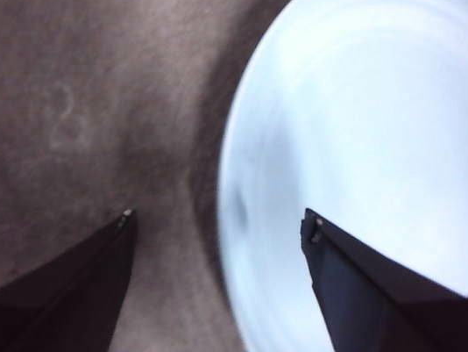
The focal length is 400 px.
(1) How far ahead of the fingertips, along the approach axis, is the plate located at (x=359, y=124), in cm?
Solution: 4.9 centimetres
(2) How should I move — left/right, up/down — so the gripper aims at the plate located at (x=359, y=124), in cm?
Solution: right 6.0 centimetres / up 1.9 centimetres
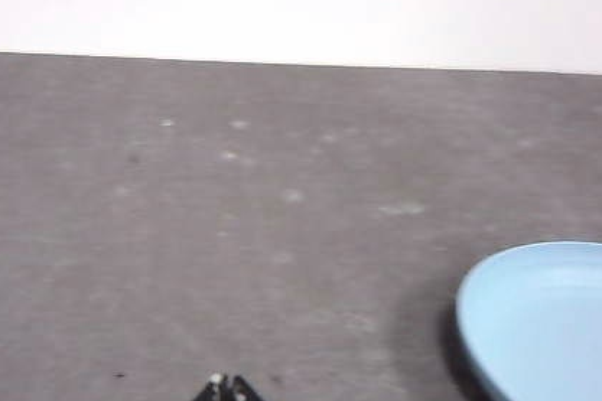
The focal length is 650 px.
(3) How far ahead of the fingertips, along the approach axis, is the plate located at (x=568, y=323), in cm?
Solution: 20.8 centimetres
